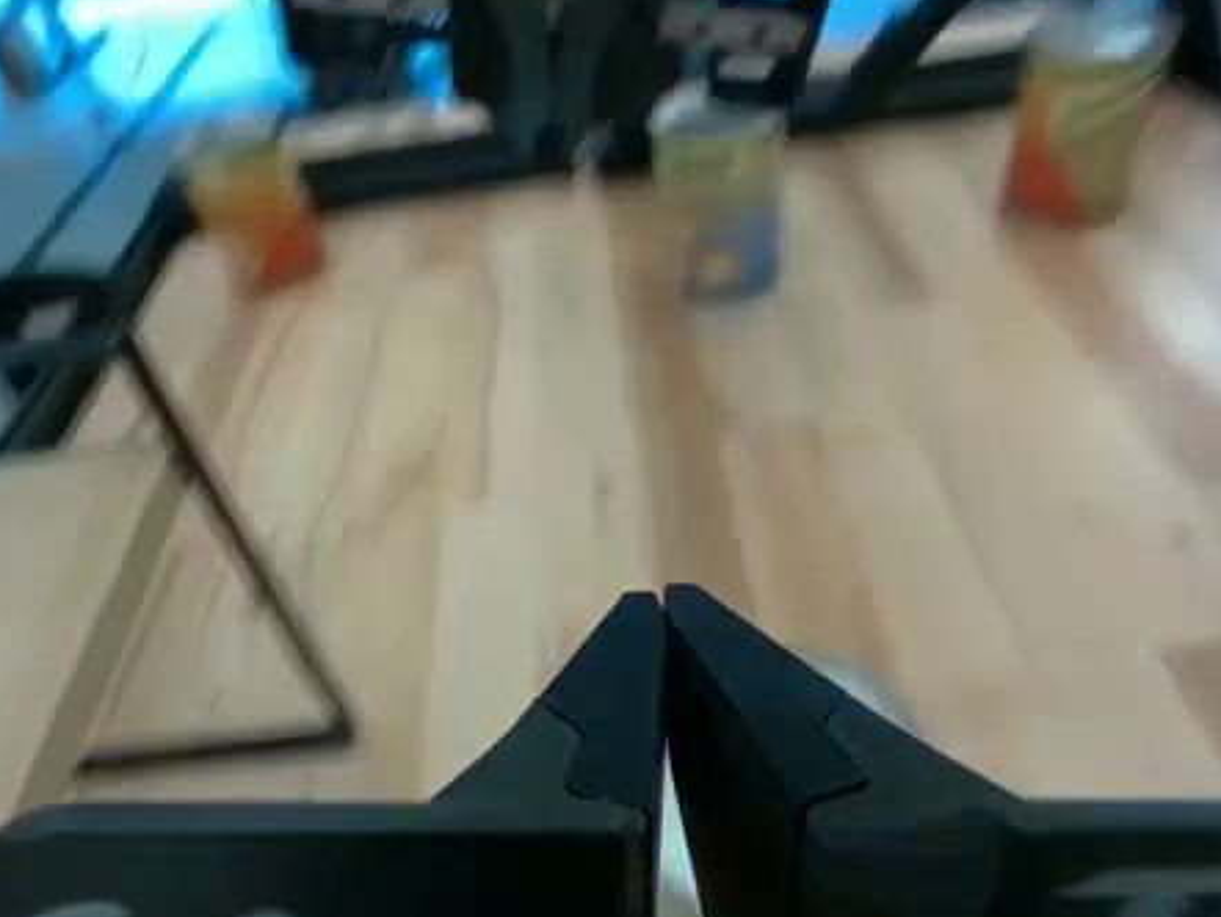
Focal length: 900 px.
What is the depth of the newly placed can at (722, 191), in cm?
47.0
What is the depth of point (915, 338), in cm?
45.9
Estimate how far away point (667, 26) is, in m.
0.30
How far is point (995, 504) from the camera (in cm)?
37.0
